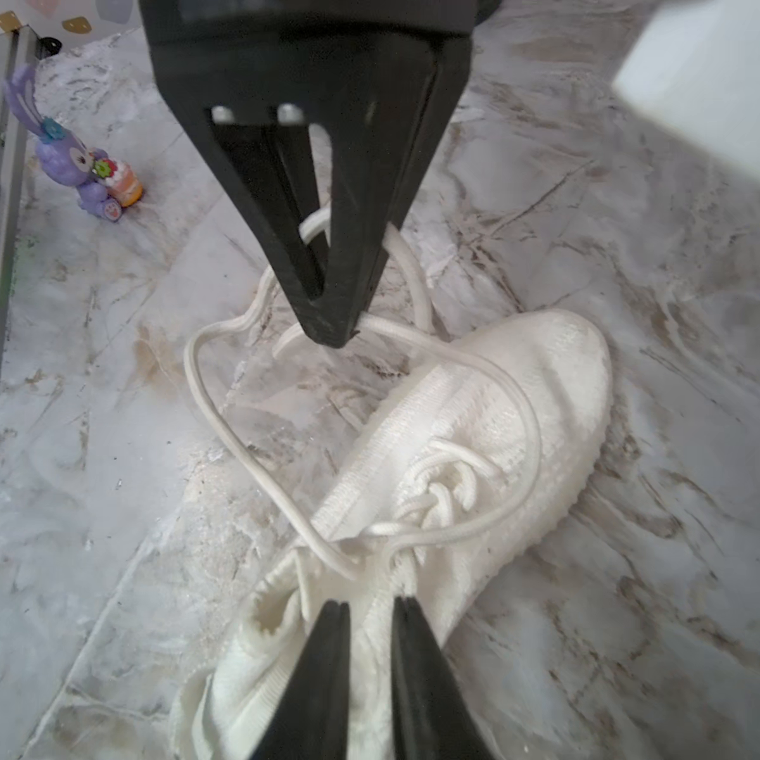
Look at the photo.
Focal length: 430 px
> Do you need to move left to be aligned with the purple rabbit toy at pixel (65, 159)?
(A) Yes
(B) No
A
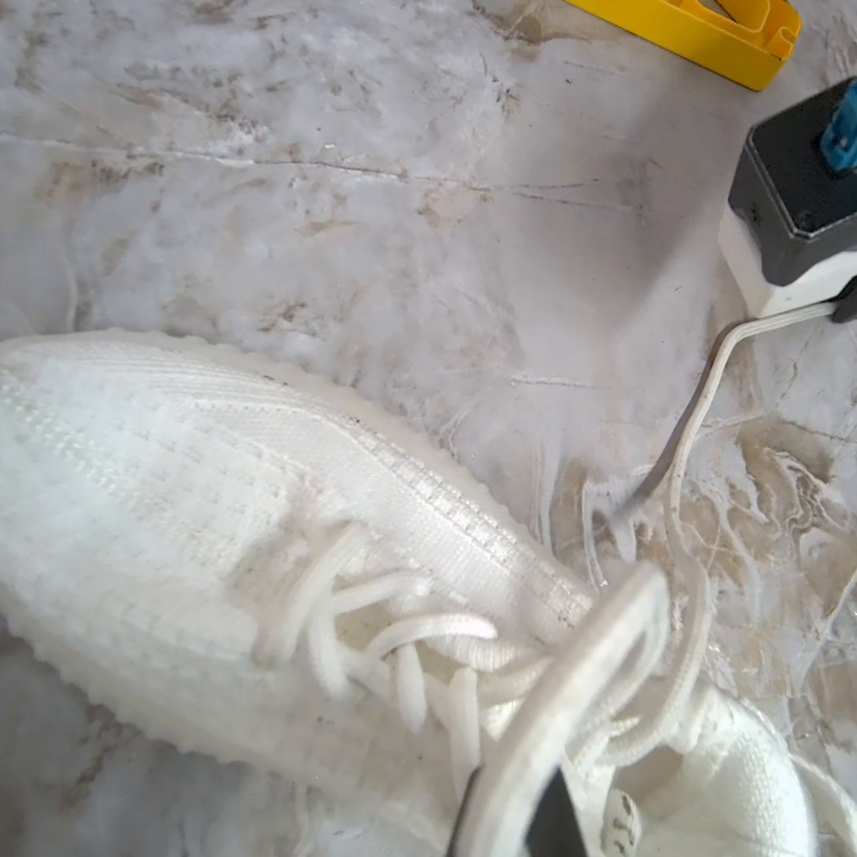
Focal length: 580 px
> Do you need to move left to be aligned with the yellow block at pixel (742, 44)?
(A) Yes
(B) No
B
